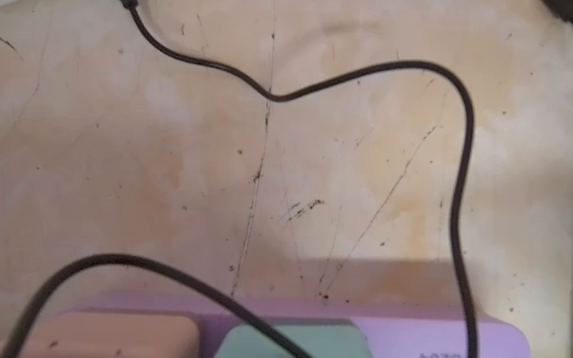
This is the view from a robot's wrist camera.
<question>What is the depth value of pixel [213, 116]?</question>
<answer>17.4 centimeters.</answer>
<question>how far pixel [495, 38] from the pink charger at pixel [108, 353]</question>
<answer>17.6 centimeters.</answer>
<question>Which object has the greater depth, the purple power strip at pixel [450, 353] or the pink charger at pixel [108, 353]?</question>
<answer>The purple power strip.</answer>
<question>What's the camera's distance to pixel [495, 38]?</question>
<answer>17.9 centimeters.</answer>
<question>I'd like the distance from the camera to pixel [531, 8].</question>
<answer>18.1 centimeters.</answer>
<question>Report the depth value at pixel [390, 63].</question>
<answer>17.7 centimeters.</answer>
